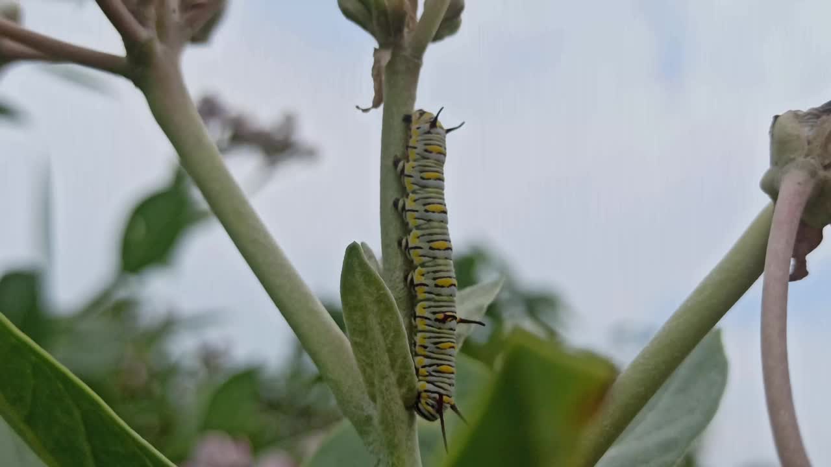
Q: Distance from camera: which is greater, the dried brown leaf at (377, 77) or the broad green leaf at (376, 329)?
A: the dried brown leaf
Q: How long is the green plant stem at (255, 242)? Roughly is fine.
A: 0.05 m
